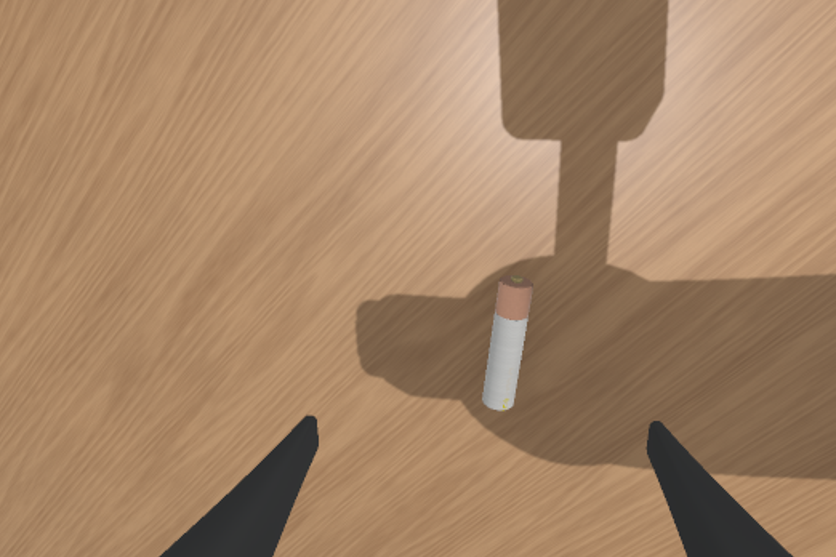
Please report the distance between the lens and the battery @ (506, 341). Answer in inches. Tell me briefly. -> Close to 6.8 in.
Left or right: which way must the jaws travel to line up with the spot at (602, 332)? Answer in a sentence. -> The answer is right.
how do i move the hand so it points straight at the battery @ (506, 341), left/right and up/down
Answer in inches. Tell me briefly. -> Just 0.3 in right and 0.1 in up.
Do we move right or left to line up with the spot at (228, 466)? Tell me briefly. -> Confirmed: left.
How far does the arm still need to advance before the fingertips are even with the spot at (602, 332) in inches? Answer in a sentence. -> That'd be 2.0 in.
Looking down the gripper's axis, how far ahead of the tips is the spot at (228, 466) in inches? Tell me briefly. -> Still 2.8 in.
In the image seen by the wrist camera, must the arm shift upward or downward to aim at the spot at (228, 466)? Answer in a sentence. -> Move the hand down.
